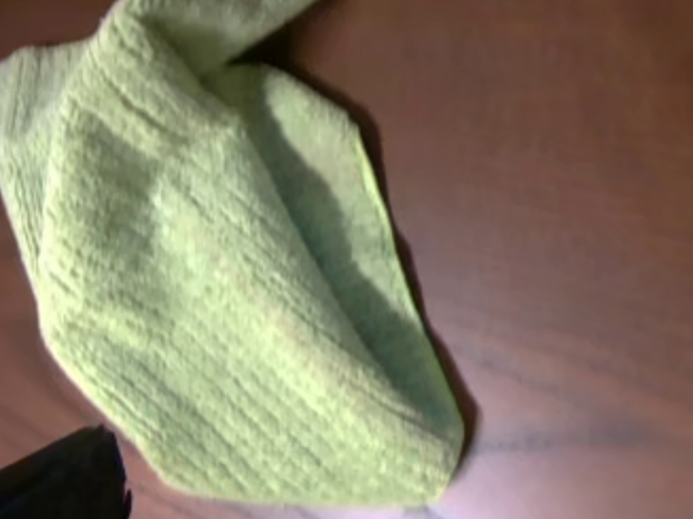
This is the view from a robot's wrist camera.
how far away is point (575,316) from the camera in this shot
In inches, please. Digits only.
9.5

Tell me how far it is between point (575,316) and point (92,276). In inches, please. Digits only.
7.1

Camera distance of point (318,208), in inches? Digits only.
11.0

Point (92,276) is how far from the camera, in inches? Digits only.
10.8

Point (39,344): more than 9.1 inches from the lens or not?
Yep.

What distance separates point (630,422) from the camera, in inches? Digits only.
9.2

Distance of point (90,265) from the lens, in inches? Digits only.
10.7

